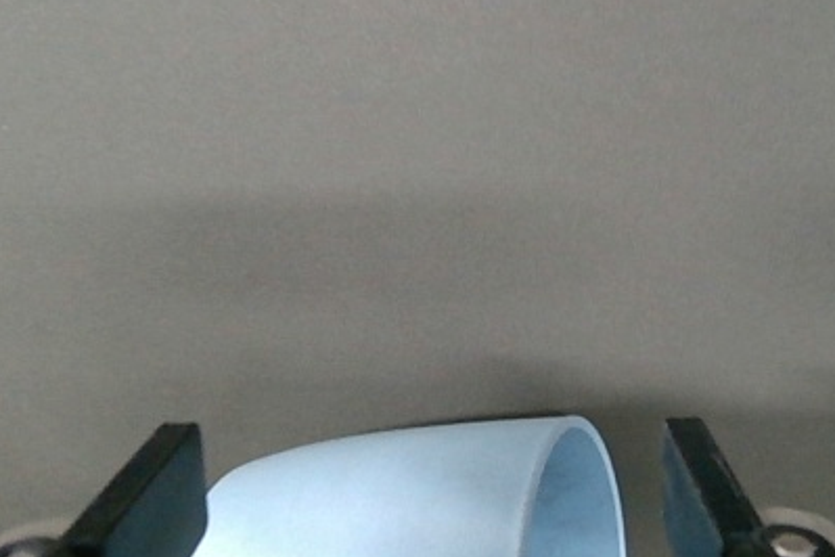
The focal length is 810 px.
Q1. how far left right up down to get on the cup
Report lengths in inches.
A1. right: 0.0, down: 0.8

Q2. How far into the scene is the cup, counting from the camera? Report lengths in inches. Just the number.
A2. 7.0

